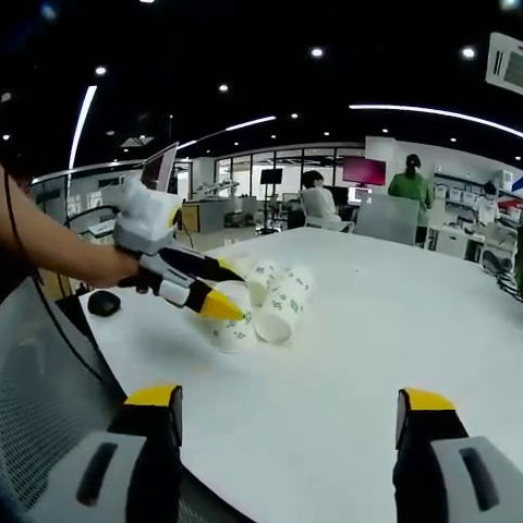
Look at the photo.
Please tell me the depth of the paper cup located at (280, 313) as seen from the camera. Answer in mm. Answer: roughly 309mm
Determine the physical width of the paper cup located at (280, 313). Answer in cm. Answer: roughly 5.6cm
